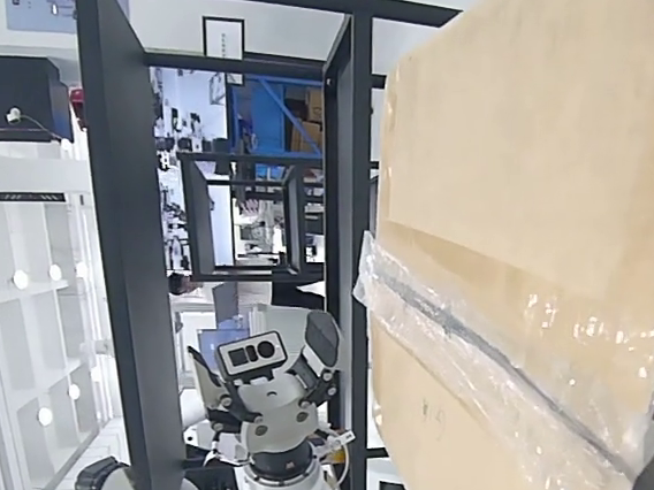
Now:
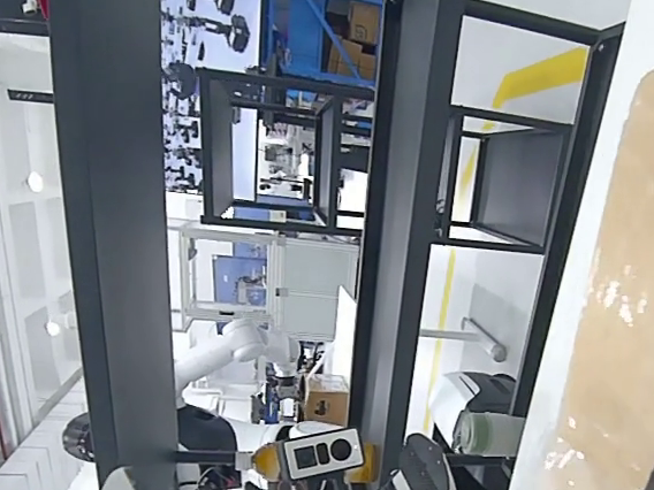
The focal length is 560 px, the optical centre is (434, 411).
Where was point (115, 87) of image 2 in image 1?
[128, 162]
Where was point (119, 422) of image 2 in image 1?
[143, 410]
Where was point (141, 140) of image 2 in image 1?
[145, 202]
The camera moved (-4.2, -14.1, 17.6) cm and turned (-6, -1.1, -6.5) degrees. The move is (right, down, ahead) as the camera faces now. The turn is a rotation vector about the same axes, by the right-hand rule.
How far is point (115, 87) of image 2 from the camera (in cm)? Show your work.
Same point in image 1: (128, 162)
Lens distortion: too large to triangulate
Depth: about 54.0 cm
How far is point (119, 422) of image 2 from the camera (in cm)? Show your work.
Same point in image 1: (143, 410)
Lens distortion: small
Corrected for the turn = (143, 410) rotated by (6, 1.1, 6.5) degrees = (159, 319)
Disparity in y = 319 - 422 = -103 px
Pixels from centre = 319 - 411 = -92 px
Depth = (focal length * move down - pixels from centre * move ahead) / disparity = (560 * (-14.1) - (-92) * 17.6) / (-103) = (-7896 - (-1619.2)) / (-103) = -6276.8 / (-103) = 60.9 cm
